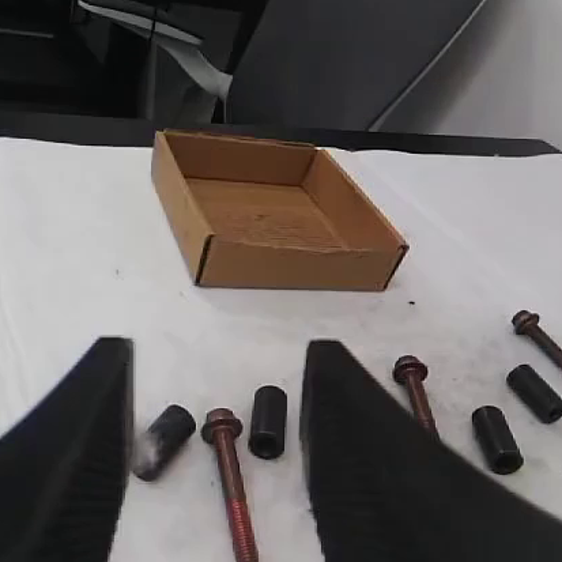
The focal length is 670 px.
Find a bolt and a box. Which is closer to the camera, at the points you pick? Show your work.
Bolt: pixel (524, 321), depth ~ 47.9 cm
Box: pixel (267, 215), depth ~ 54.2 cm
Depths: 47.9 < 54.2
Answer: bolt
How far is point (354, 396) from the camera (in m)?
0.094
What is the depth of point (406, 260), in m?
0.538
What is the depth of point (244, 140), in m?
0.564
